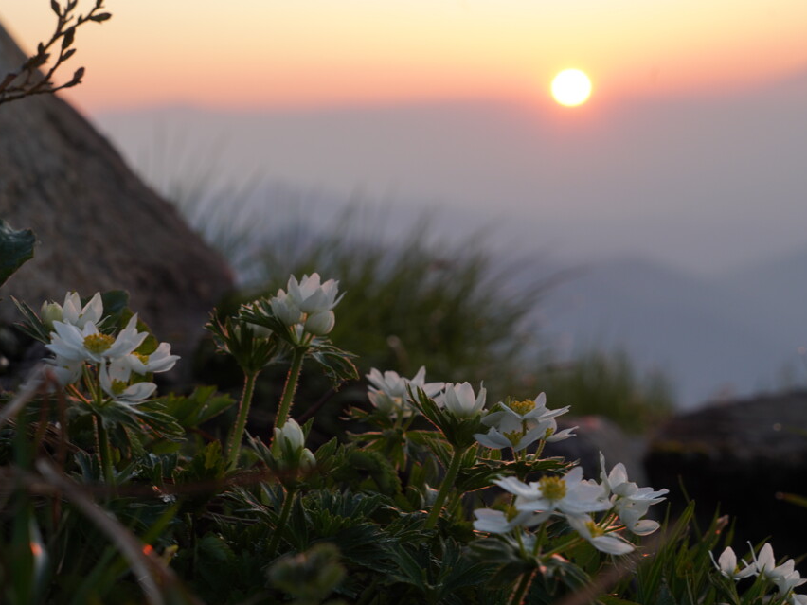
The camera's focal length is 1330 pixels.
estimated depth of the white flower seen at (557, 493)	407 mm
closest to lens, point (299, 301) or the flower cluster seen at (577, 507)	the flower cluster seen at (577, 507)
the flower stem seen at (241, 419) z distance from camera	502 mm
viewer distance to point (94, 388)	450 mm
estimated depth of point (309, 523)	451 mm
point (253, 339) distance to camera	503 mm
